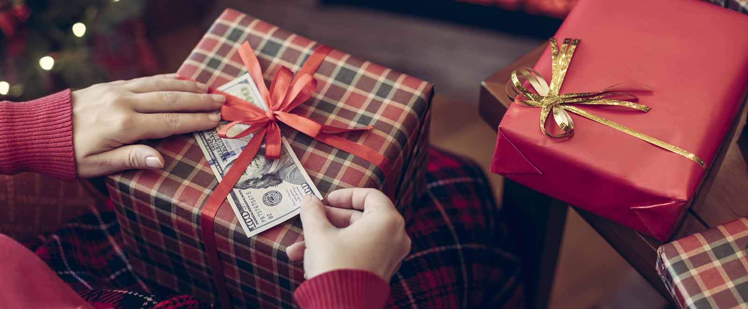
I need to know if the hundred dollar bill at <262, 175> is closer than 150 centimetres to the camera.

Yes.

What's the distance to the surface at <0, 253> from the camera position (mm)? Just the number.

709

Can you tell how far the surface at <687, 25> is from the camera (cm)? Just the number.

76.3

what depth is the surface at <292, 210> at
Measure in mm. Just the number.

750

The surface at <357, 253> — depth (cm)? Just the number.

67.2

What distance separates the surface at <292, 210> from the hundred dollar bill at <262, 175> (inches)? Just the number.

1.9

